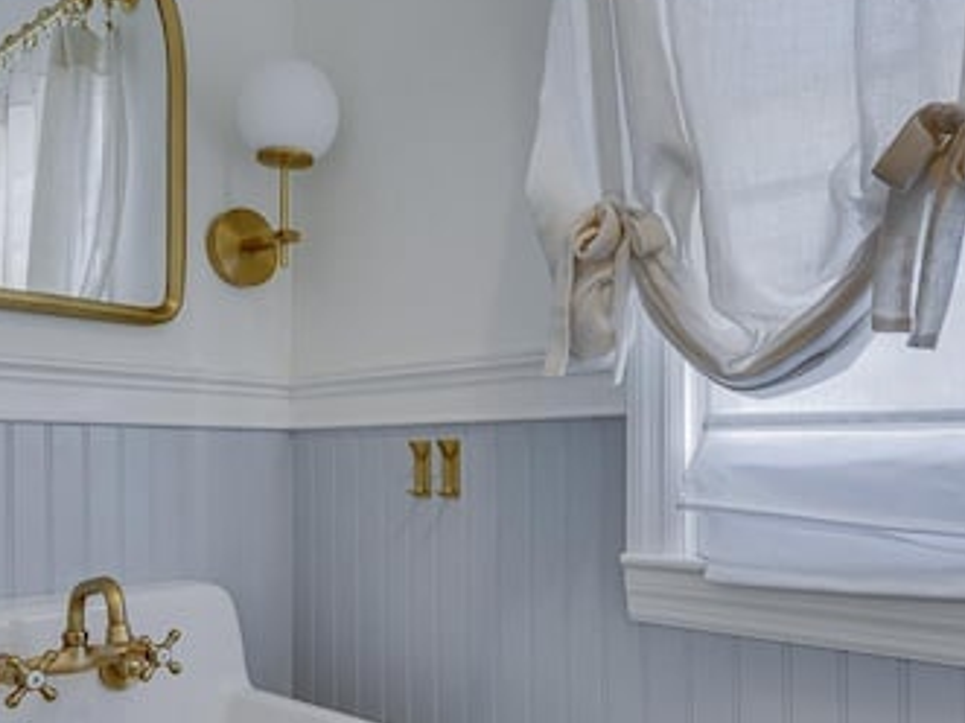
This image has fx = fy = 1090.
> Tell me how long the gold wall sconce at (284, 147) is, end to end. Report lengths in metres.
close to 0.325 metres
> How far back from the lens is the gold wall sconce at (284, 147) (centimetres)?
Roughly 154.3 centimetres from the viewpoint.
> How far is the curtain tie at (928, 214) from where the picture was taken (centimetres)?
Maybe 93.8 centimetres.
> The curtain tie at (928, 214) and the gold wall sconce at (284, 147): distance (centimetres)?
About 88.3 centimetres apart.
